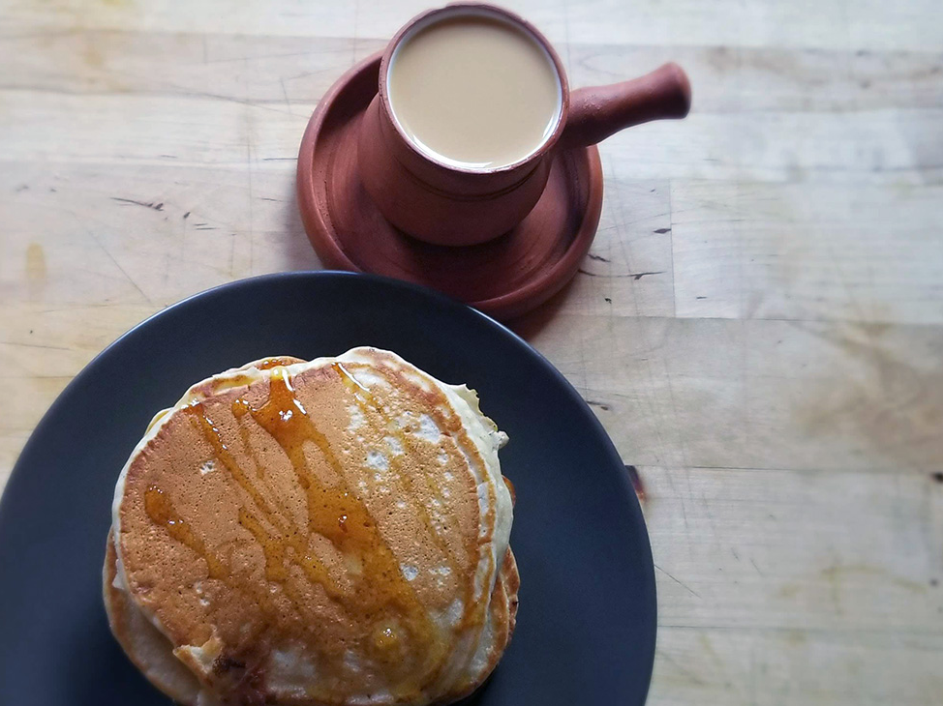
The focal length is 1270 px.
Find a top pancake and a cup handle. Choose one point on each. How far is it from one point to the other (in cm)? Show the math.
Top pancake: pixel (316, 530), depth ≈ 45.1 cm
Cup handle: pixel (625, 105), depth ≈ 46.2 cm
Difference in the image plane ≈ 19.0 cm
Depth difference = 46.2 − 45.1 = 1.1 cm
Distance = √(difference in the image plane² + depth difference²) = √(19.0² + 1.1²) = 19.0 cm
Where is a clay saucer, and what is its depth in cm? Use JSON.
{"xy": [439, 266], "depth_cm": 52.3}
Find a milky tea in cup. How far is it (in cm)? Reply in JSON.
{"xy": [474, 91], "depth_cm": 47.5}
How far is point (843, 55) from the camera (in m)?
0.574
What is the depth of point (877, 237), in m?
0.561
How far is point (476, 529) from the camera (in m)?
0.457
